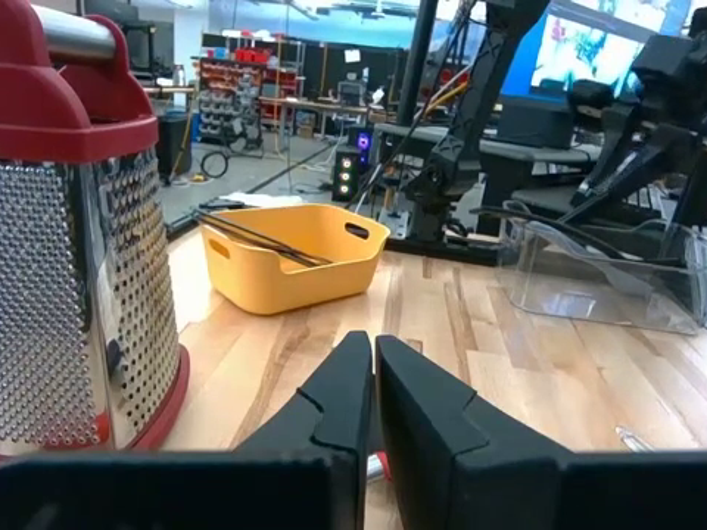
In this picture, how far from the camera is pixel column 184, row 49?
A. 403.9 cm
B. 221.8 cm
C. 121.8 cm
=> A
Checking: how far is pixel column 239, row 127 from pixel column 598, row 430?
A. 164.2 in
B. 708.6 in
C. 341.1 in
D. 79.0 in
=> A
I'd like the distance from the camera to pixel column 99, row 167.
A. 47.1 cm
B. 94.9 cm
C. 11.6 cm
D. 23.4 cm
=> D
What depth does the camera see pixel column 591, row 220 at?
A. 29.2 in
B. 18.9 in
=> A
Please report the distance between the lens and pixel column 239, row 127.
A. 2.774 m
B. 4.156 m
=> B
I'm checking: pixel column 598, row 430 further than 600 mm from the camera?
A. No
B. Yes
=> A
